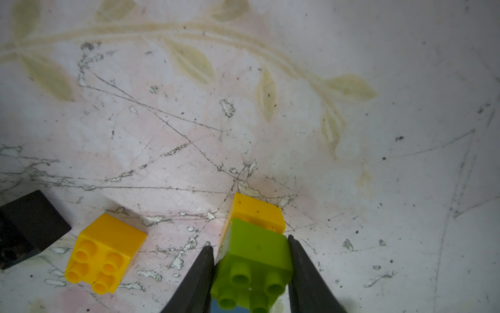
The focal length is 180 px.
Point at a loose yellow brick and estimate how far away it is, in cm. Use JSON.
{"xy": [105, 252], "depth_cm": 10.2}
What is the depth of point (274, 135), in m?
0.104
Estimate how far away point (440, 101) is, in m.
0.100
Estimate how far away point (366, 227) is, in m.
0.122
